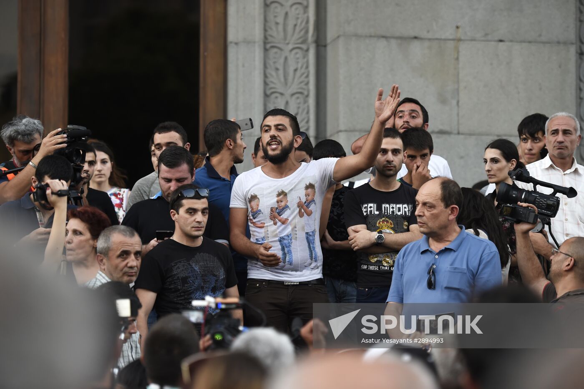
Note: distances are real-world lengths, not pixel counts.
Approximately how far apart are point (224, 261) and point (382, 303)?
1.63m

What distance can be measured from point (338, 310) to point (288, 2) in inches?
238

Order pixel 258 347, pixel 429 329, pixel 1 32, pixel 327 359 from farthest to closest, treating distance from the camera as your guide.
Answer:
pixel 1 32
pixel 429 329
pixel 258 347
pixel 327 359

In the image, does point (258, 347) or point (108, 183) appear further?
point (108, 183)

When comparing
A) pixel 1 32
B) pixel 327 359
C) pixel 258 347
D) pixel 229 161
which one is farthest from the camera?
pixel 1 32

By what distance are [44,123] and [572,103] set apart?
19.8 ft

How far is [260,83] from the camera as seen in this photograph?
18.0m

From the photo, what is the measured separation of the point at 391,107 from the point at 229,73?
6.65 m

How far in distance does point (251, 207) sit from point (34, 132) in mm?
1910

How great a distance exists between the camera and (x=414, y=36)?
60.2 ft

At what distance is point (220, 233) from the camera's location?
1253 cm

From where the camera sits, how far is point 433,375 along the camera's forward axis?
5.49m

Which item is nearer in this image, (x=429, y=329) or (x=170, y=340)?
(x=170, y=340)

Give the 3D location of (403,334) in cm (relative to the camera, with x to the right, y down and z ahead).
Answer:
(76, 96, 1098)

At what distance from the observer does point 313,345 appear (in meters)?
6.92

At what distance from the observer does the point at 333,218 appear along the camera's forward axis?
13.9 metres

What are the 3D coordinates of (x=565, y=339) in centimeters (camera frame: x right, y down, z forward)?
(98, 52, 577)

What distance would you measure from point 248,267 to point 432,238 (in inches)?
68.0

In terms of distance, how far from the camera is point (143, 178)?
14.3 meters

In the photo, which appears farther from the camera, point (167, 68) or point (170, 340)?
point (167, 68)

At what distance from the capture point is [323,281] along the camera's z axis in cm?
1264

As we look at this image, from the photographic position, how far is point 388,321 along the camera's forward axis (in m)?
11.4

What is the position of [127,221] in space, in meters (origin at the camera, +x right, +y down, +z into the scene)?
(-1.28, 0.21, 12.42)
